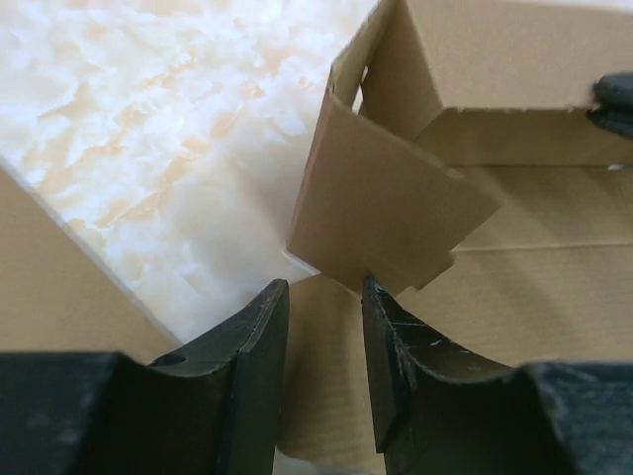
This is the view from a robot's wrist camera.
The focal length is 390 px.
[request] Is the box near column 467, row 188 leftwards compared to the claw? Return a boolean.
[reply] False
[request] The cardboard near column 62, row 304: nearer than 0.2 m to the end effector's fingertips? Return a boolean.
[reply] True
